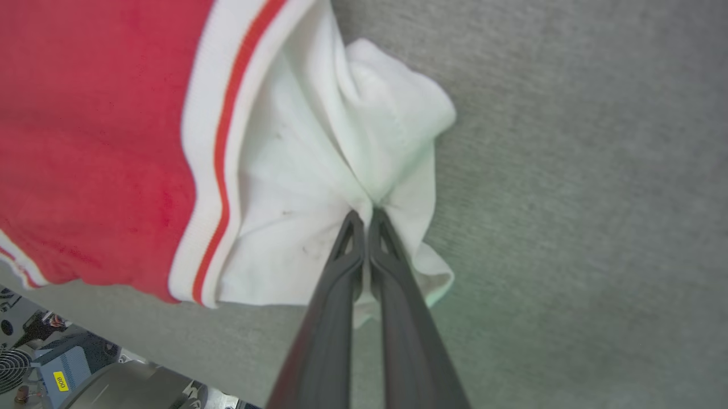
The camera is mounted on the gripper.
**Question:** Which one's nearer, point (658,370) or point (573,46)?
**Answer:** Point (573,46)

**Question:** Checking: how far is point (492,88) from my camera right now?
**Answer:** 3.2 inches

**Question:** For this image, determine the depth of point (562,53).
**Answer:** 3.1 inches

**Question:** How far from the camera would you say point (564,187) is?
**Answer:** 3.5 inches

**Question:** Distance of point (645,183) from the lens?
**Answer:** 3.3 inches

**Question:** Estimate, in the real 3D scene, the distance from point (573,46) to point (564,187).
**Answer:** 1.7 inches

